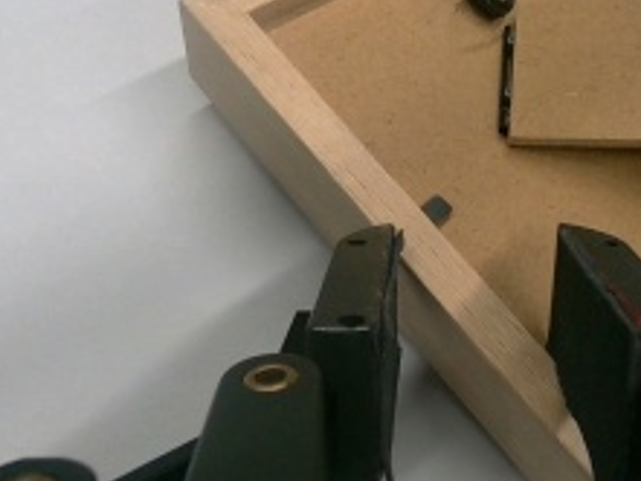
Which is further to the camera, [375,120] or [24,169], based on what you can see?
[24,169]

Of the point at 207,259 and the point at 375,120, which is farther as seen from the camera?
the point at 207,259

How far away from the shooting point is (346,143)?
0.104m

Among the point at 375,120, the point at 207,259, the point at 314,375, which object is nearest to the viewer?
the point at 314,375

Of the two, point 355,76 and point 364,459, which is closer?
point 364,459

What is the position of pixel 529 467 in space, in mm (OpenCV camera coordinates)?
(34, 38, 100)

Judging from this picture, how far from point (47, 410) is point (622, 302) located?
0.100 metres

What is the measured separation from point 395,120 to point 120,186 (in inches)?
2.43

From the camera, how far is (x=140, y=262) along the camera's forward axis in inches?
5.24

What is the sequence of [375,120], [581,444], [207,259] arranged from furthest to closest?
[207,259], [375,120], [581,444]

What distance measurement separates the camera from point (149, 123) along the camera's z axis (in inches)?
5.78

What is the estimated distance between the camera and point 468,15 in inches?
5.08

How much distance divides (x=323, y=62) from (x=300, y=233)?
0.038m

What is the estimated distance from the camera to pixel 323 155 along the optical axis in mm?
103

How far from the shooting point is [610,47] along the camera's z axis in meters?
0.114

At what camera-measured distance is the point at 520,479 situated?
0.120 meters

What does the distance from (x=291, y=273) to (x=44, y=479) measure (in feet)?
0.260

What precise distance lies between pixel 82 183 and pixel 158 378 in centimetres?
4.5

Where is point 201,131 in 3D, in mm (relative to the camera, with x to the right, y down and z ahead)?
(-26, -24, 147)

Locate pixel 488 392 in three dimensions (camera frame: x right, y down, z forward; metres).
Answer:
(0.027, 0.024, 0.097)

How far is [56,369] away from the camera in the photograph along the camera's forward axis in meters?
0.123

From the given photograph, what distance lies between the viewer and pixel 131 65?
0.153 m
